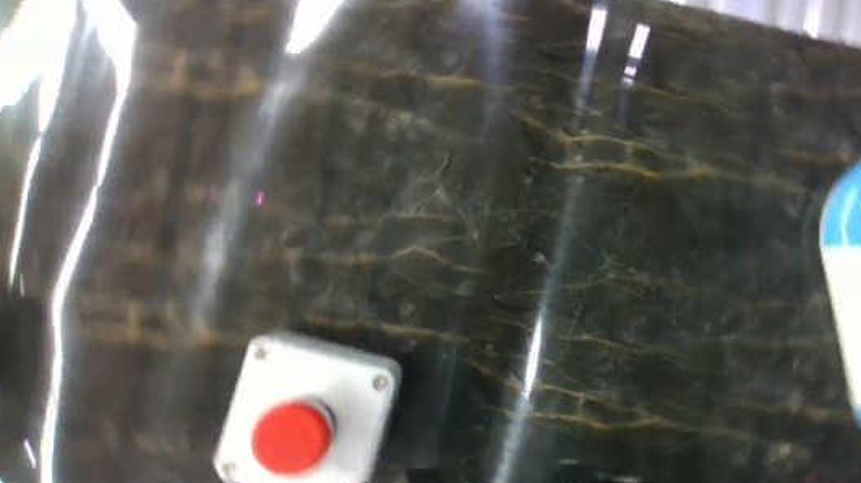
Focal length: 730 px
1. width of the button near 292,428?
1.4 inches
